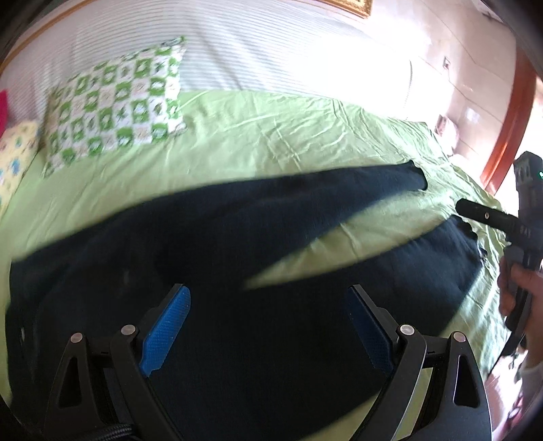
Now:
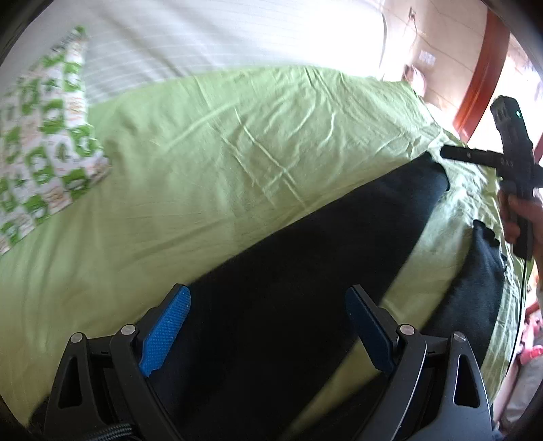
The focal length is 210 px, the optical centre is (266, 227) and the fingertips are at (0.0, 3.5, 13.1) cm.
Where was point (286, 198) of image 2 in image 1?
[291, 167]
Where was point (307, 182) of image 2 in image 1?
[308, 161]
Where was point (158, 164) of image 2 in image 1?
[217, 136]
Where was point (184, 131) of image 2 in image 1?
[238, 123]
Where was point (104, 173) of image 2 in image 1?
[180, 132]
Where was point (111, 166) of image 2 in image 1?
[186, 129]
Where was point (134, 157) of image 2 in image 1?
[202, 128]
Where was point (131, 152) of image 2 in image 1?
[201, 125]
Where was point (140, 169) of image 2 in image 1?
[205, 135]
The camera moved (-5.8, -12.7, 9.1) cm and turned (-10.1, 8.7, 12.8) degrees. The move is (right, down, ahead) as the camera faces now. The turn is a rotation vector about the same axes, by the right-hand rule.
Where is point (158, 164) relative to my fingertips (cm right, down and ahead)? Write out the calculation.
Match in image 1: (217, 136)
Lens distortion: too large to triangulate
Depth by eye ~ 21.9 cm
Right of the camera ~ -12.9 cm
Down from the camera ~ -7.6 cm
From the fingertips = (right, down, depth) - fingertips = (-12.9, -7.6, 21.9) - (0.0, 3.5, 13.1) = (-12.9, -11.1, 8.8) cm
If I closed now, would that point be between the fingertips? no
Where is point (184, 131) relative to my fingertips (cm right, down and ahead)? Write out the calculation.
Match in image 1: (238, 123)
Lens distortion: too large to triangulate
Depth by eye ~ 24.4 cm
Right of the camera ~ -11.0 cm
Down from the camera ~ -13.0 cm
From the fingertips = (right, down, depth) - fingertips = (-11.0, -13.0, 24.4) - (0.0, 3.5, 13.1) = (-11.0, -16.5, 11.3) cm
If I closed now, would that point be between the fingertips? no
